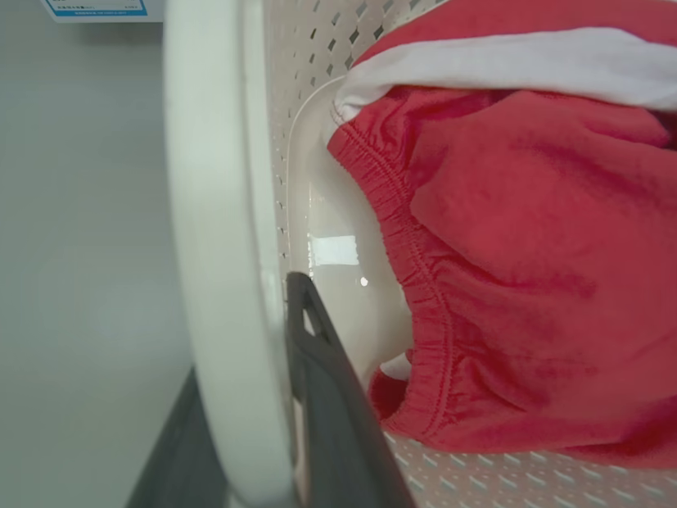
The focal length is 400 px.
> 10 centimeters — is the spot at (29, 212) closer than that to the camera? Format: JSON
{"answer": false}
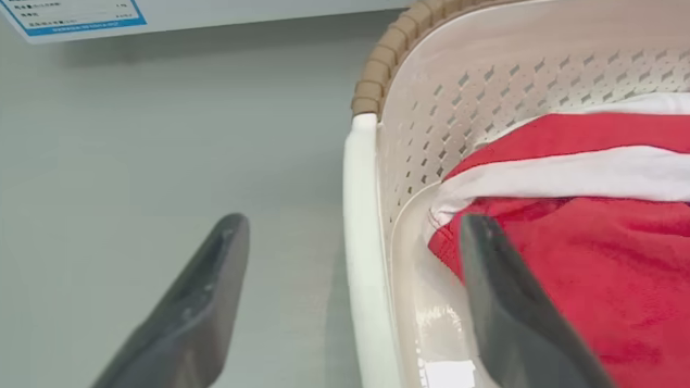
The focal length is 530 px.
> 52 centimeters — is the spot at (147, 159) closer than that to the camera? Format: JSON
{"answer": true}
